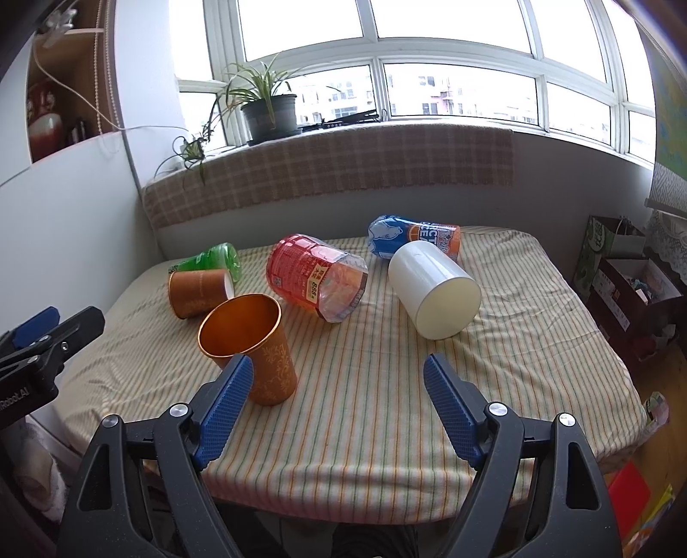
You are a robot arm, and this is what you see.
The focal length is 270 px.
Grasp planning: width of the red bottle? Answer: I'd put it at 7.1 centimetres.
So how long's the red bottle? Answer: Somewhere around 11.6 centimetres.
Between the white cup at (434, 296) and the red bottle at (318, 279), what's the distance? Answer: That's roughly 11.0 centimetres.
